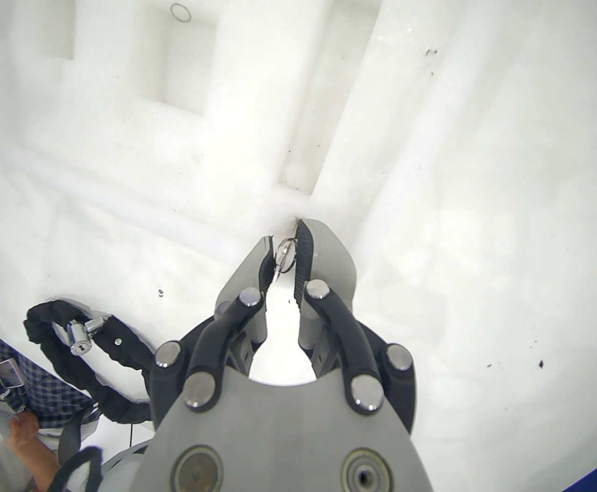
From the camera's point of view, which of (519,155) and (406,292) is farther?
(406,292)

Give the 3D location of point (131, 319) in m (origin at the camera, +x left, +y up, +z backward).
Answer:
(0.188, -0.097, -0.252)

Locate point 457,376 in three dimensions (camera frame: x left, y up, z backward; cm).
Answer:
(-15.0, -12.7, -18.8)

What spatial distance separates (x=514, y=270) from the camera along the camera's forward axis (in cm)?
14.9

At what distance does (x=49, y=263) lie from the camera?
0.827ft

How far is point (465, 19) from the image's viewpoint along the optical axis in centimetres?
10.8

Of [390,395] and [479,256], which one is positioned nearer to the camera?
[390,395]

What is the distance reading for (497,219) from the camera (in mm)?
142

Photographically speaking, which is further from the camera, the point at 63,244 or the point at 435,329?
the point at 63,244

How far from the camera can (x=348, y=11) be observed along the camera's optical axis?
0.113m

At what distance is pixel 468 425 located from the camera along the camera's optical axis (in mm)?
205

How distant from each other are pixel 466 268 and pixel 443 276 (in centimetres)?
1.6

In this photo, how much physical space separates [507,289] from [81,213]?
38.1cm

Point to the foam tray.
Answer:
(186, 153)

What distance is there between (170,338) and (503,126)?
0.347m

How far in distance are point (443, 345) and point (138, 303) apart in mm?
305

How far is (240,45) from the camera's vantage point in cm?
12.7

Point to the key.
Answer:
(284, 254)

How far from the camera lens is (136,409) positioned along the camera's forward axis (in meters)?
0.293
